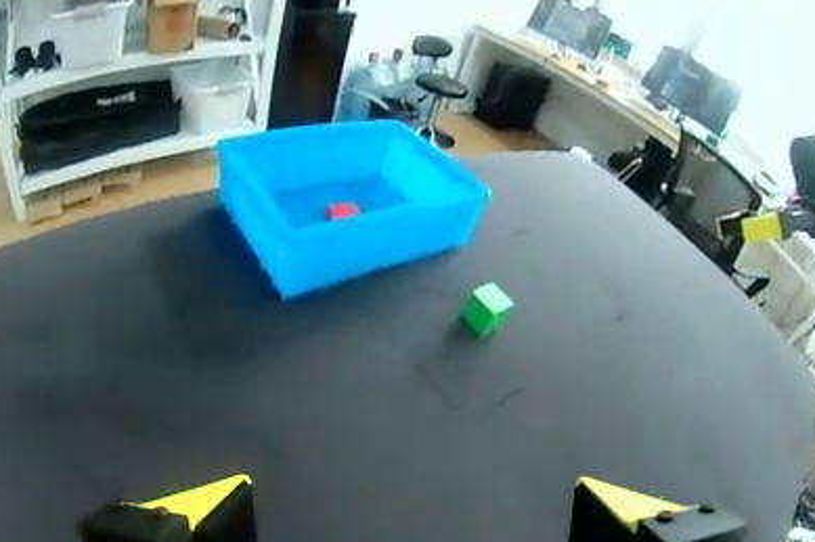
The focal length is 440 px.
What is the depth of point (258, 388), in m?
0.293
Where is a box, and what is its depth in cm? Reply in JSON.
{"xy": [269, 239], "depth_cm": 33.2}
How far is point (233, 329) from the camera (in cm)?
32.0
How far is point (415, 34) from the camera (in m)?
2.173
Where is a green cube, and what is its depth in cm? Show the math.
Pixel: (485, 306)
Edge pixels: (467, 328), (504, 291)
Span in pixels = √((504 - 467)² + (328 - 291)²) = 52 px
Real span ≈ 4.7 cm
Depth = focal length × real span / span in pixels = 440 × 4.7 / 52 = 39.8 cm
